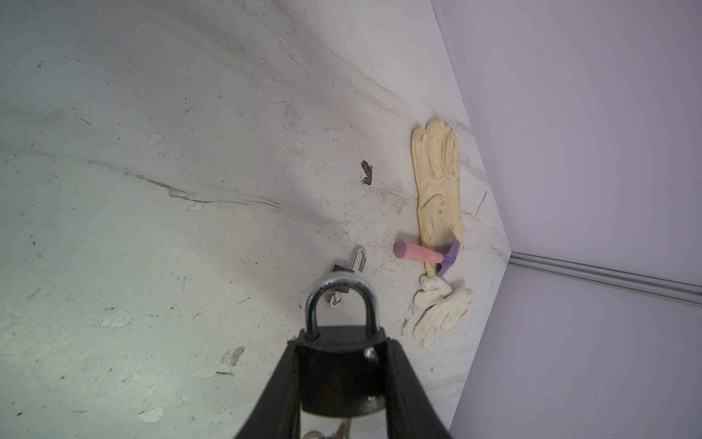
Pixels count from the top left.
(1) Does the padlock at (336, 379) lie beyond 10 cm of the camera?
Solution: No.
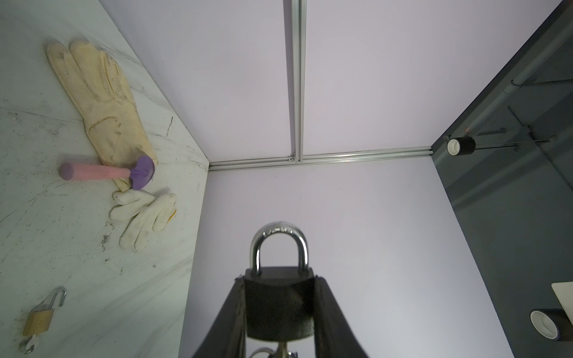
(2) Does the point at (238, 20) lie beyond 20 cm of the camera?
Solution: Yes.
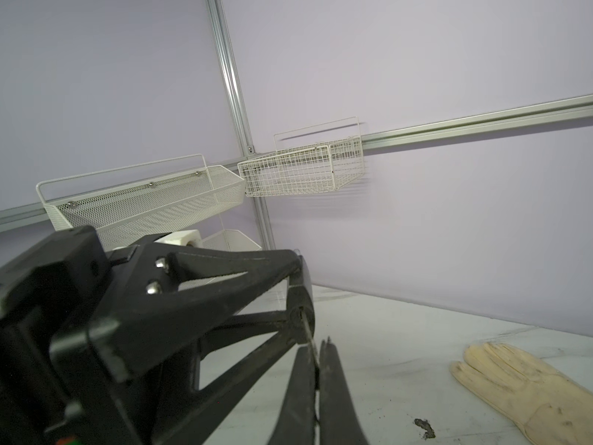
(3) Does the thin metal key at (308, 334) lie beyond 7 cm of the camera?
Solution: Yes.
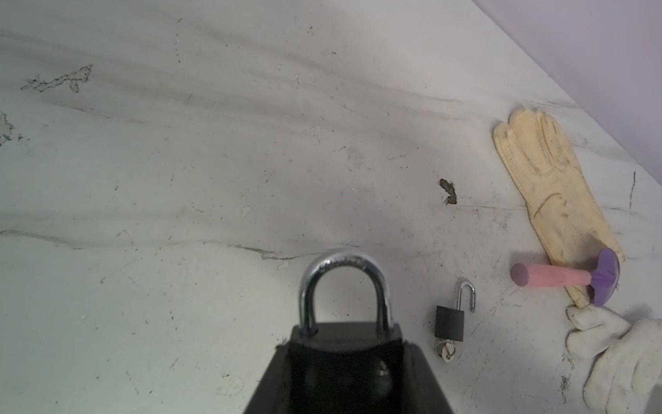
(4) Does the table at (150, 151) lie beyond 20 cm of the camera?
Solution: Yes.
